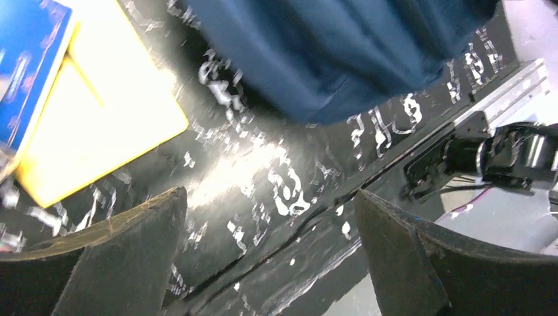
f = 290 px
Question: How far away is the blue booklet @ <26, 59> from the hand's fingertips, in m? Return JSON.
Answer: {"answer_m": 0.234}

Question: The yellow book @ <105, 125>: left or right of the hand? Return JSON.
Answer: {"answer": "left"}

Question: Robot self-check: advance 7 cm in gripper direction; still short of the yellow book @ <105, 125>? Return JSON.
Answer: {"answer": true}

